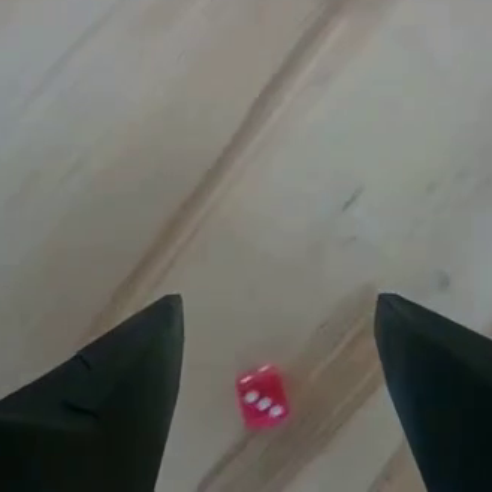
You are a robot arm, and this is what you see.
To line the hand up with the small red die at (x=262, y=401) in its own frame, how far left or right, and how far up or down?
left 0.003 m; down 0.047 m
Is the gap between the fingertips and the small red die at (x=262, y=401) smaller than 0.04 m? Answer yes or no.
no
